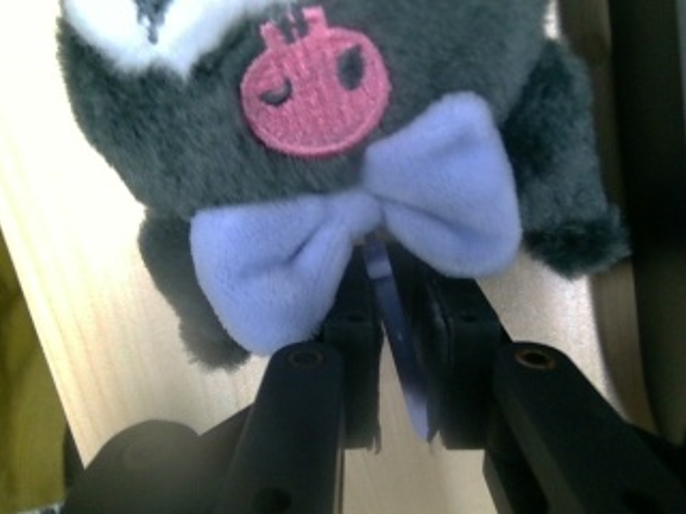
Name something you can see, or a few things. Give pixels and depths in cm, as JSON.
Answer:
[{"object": "plush toy", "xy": [326, 118], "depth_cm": 7.1}]

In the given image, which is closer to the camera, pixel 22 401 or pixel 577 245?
pixel 577 245

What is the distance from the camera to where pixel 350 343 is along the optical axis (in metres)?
0.078

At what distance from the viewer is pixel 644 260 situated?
0.097 m

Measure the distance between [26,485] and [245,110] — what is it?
0.830 ft

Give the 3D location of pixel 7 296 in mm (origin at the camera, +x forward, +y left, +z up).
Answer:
(193, 138, -16)

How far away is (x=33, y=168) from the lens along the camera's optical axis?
4.85 inches

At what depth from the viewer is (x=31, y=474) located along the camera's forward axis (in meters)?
0.228

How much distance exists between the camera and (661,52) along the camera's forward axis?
0.283 feet

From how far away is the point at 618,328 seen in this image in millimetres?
103

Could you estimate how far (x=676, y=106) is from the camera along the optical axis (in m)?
0.088

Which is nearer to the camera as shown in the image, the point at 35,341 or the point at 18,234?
the point at 18,234

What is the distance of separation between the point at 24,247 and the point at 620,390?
157 millimetres

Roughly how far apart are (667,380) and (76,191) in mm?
149

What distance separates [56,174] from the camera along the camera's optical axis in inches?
4.82

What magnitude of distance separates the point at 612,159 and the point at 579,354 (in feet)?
0.145

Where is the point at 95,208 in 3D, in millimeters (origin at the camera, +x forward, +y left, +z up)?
(123, 65, 13)

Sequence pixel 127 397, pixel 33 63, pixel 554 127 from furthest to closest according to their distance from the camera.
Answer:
pixel 127 397 → pixel 33 63 → pixel 554 127
